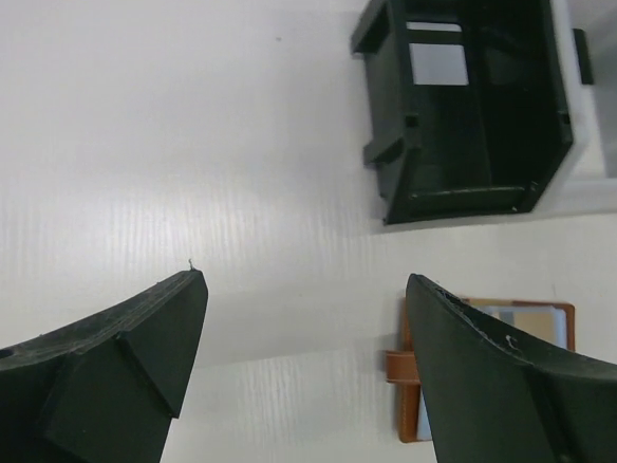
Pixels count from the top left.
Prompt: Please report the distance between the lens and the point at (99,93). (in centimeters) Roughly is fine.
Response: 29 centimeters

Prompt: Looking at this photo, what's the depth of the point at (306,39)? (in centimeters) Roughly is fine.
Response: 32 centimeters

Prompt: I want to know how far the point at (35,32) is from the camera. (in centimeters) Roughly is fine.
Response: 29 centimeters

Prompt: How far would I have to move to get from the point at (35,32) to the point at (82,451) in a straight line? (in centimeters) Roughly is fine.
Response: 31 centimeters

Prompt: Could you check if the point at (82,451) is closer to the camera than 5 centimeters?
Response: No

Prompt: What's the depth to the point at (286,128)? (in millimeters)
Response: 309 millimeters

